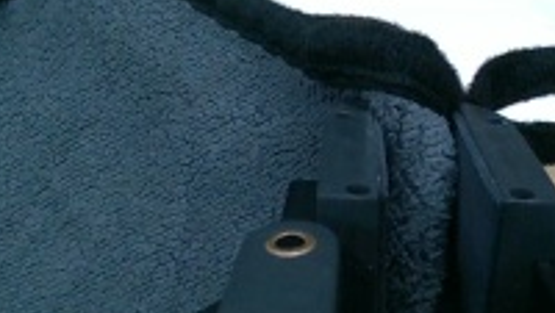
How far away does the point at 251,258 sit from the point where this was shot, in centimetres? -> Close to 6.8 centimetres.
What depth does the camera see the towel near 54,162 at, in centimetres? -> About 14.3 centimetres from the camera.
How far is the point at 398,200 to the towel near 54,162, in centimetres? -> 8.5 centimetres or so.
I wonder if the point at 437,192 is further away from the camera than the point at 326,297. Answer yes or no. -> Yes.
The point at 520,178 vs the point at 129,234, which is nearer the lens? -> The point at 520,178 is nearer.
